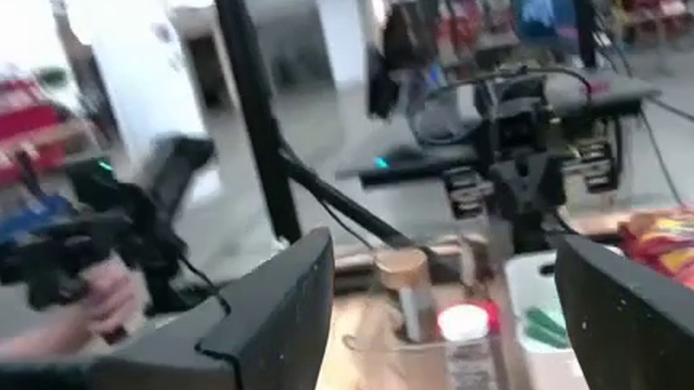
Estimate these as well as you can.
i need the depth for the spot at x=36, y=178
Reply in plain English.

Looks like 3.99 m.

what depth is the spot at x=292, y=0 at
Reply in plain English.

It's 4.80 m away.

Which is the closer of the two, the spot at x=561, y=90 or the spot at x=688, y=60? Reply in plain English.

Going with the spot at x=561, y=90.

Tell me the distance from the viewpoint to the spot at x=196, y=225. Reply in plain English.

Maybe 4.43 m.

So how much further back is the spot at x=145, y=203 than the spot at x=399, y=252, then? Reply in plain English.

Something like 0.19 m.

